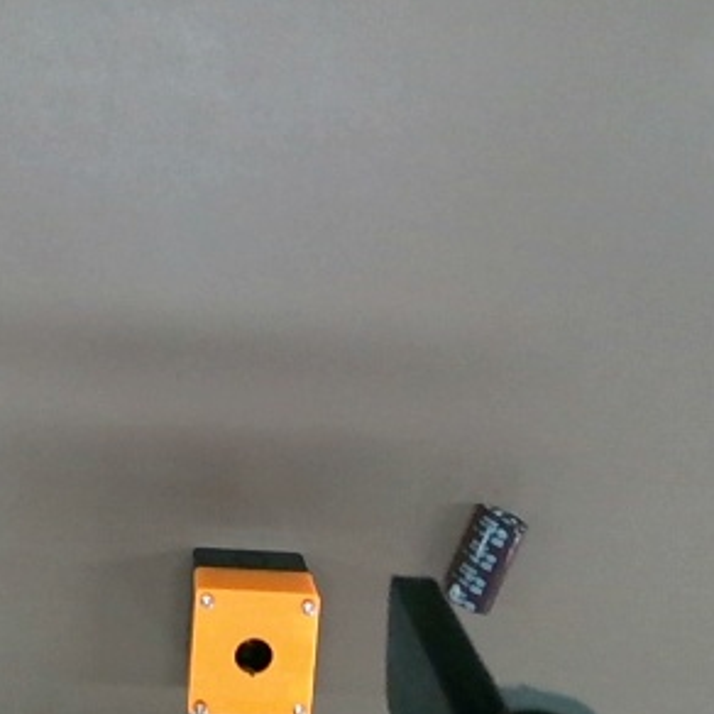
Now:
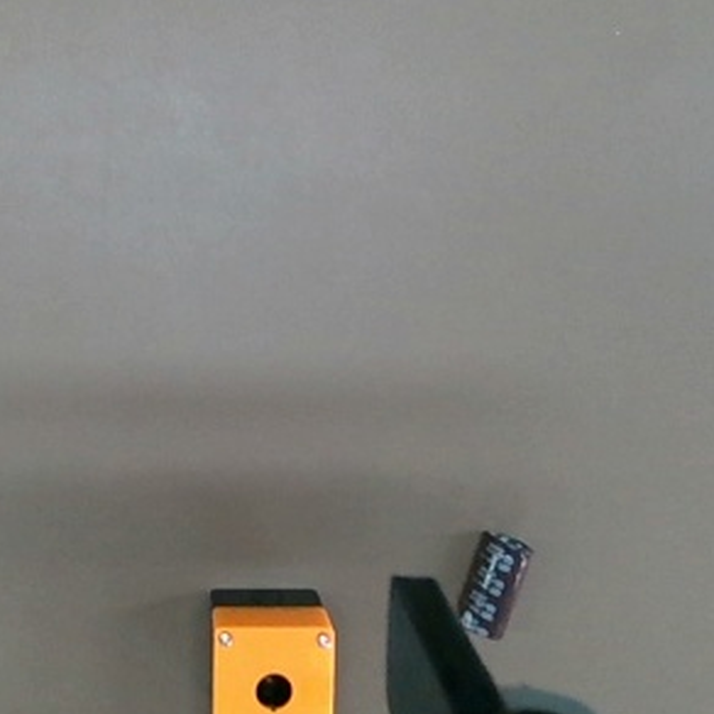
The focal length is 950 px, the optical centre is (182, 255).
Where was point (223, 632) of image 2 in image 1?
[205, 593]
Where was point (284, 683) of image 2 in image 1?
[265, 648]
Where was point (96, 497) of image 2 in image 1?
[80, 448]
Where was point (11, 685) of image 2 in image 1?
out of view
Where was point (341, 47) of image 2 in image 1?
out of view
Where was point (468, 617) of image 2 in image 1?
[456, 591]
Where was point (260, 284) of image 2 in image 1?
[264, 236]
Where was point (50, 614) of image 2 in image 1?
[26, 565]
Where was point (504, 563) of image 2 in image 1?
[498, 537]
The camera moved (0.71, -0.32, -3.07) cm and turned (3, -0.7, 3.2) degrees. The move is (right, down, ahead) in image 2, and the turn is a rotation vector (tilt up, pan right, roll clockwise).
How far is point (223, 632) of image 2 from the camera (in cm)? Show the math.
Same point in image 1: (205, 593)
Lens distortion: small
Without the rotation = (205, 593) rotated by (-3, 0.7, -3.2) degrees = (238, 648)
Disparity in y = 648 − 632 = 16 px
Pixels from centre = 648 − 255 = 393 px
Depth = (focal length × move down − pixels from centre × move ahead) / disparity = (950 × (-0.32) − 393 × (-3.07)) / 16 = (-304 − (-1206.51)) / 16 = 902.51 / 16 = 56.4 cm
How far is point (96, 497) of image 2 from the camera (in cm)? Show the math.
Same point in image 1: (80, 448)
Lens distortion: small
Without the rotation = (80, 448) rotated by (-3, 0.7, -3.2) degrees = (103, 505)
Disparity in y = 505 − 497 = 8 px, too small to triangulate
Depth by eye ≈ 61.7 cm
